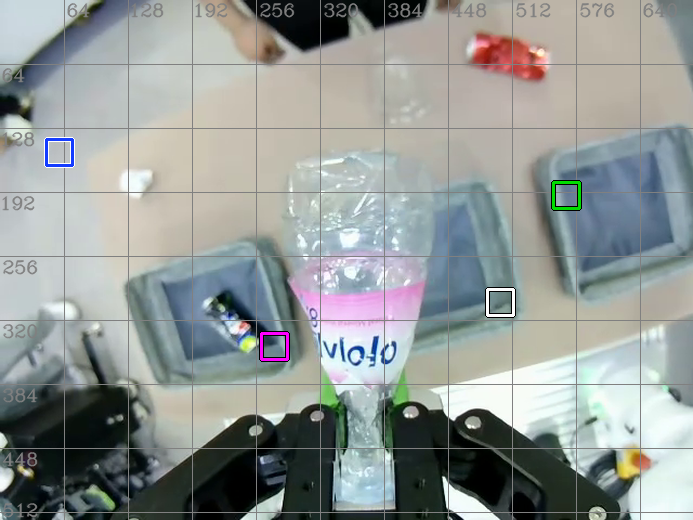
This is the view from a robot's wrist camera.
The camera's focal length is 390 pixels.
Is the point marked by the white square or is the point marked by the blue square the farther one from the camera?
the point marked by the blue square
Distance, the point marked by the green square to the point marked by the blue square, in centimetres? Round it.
approx. 237 centimetres
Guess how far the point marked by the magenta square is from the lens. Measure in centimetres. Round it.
approx. 67 centimetres
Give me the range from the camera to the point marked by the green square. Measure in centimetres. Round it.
approx. 54 centimetres
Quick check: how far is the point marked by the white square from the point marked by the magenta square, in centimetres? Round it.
approx. 38 centimetres
